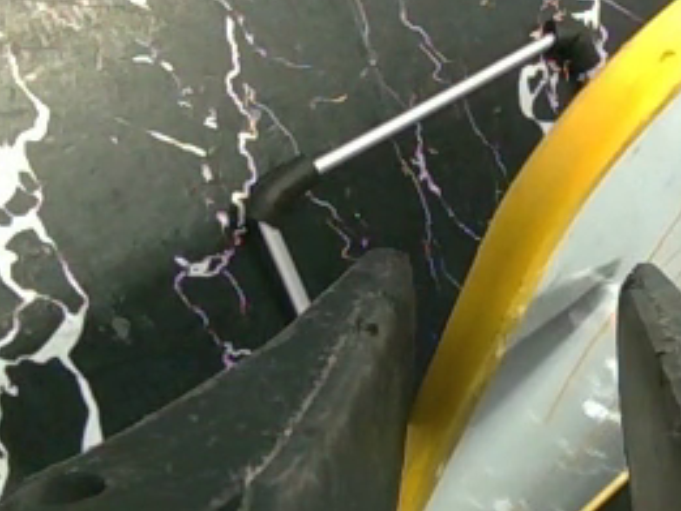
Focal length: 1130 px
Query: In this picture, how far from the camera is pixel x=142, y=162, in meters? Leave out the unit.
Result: 0.331
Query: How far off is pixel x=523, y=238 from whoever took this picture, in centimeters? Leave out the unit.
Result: 11.3
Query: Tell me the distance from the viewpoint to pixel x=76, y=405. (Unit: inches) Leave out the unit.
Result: 12.6
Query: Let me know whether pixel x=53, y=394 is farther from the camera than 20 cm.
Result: Yep.
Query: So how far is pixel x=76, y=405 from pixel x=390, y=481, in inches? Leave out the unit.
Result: 8.1
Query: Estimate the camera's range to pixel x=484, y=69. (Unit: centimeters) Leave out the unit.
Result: 39.7
